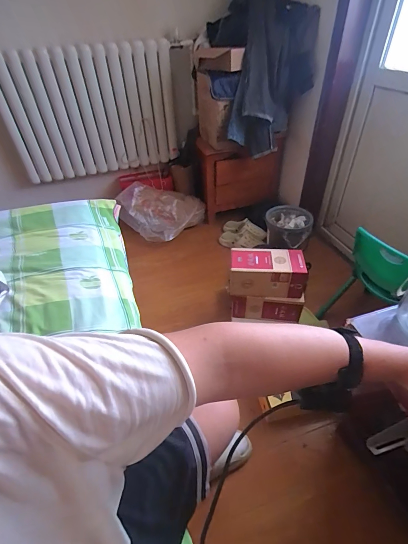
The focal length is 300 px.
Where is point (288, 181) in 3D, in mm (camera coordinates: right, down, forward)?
(490, -530, 1722)

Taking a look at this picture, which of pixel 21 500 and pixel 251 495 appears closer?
pixel 21 500

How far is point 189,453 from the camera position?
0.482 metres

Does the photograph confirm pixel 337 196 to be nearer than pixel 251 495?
No

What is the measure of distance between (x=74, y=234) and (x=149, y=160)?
2.896 feet

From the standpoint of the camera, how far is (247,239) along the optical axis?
1697 millimetres

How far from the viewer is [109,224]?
1249 mm

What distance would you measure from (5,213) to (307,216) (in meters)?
1.372

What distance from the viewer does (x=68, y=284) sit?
95.4cm

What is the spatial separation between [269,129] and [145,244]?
0.901 metres

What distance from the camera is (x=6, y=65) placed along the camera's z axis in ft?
4.370

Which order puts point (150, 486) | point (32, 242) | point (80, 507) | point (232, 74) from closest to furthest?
1. point (80, 507)
2. point (150, 486)
3. point (32, 242)
4. point (232, 74)

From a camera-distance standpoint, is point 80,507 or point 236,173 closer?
point 80,507

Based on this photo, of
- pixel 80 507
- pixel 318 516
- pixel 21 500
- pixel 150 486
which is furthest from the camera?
pixel 318 516

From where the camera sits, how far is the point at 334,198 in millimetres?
1705

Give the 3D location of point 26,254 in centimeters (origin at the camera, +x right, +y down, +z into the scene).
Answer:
(-63.2, -6.2, 105.1)

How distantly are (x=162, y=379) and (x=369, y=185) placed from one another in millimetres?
1631

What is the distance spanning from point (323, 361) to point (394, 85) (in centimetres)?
135.9

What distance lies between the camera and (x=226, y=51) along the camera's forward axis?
132.4 centimetres

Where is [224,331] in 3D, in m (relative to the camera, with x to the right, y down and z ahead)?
(0.021, 0.060, 0.298)

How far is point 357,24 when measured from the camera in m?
1.227

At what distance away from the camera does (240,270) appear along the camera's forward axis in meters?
1.089

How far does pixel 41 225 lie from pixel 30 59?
0.819m
